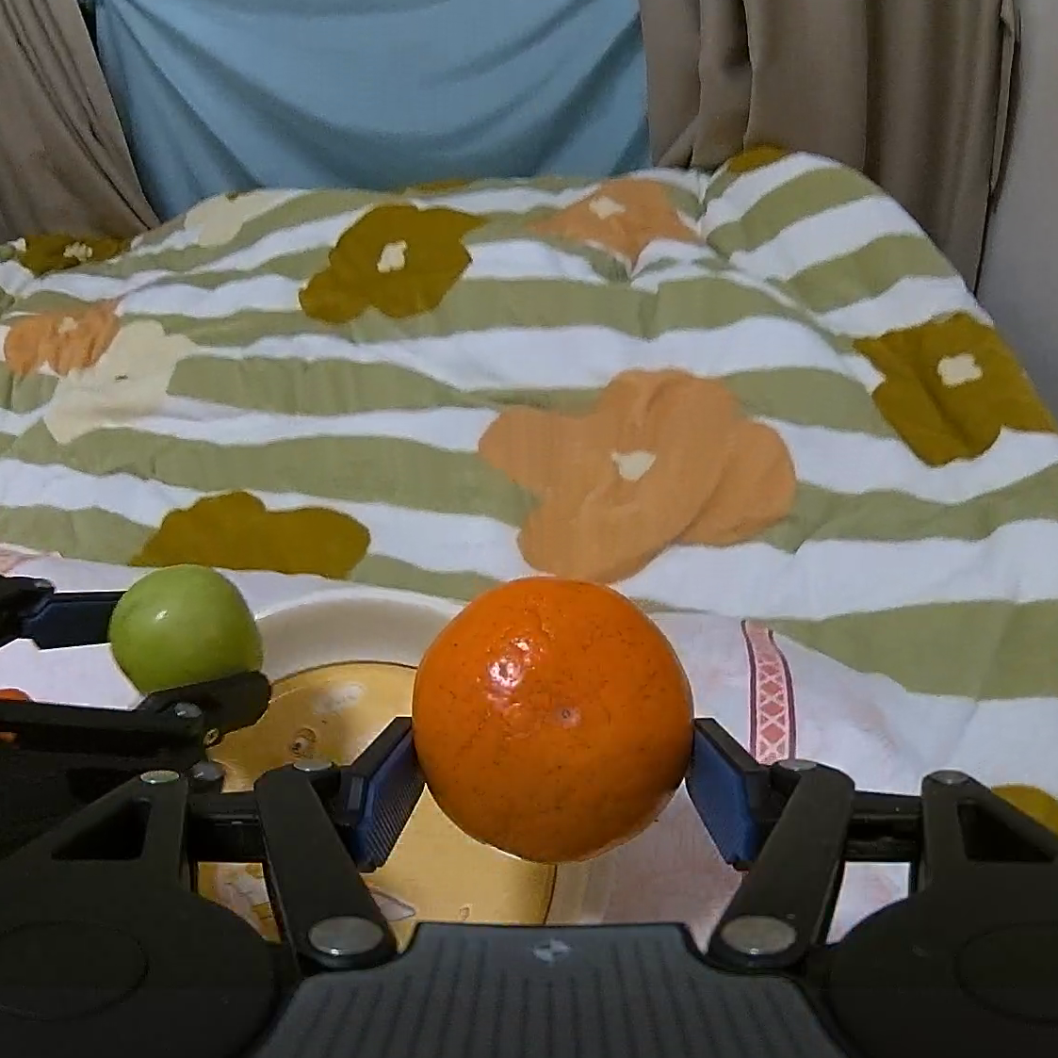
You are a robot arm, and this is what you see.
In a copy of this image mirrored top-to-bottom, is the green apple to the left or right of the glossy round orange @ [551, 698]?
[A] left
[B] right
A
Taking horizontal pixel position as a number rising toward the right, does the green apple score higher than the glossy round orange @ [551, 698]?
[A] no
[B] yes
A
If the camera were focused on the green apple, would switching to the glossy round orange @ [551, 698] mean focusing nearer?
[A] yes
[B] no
A
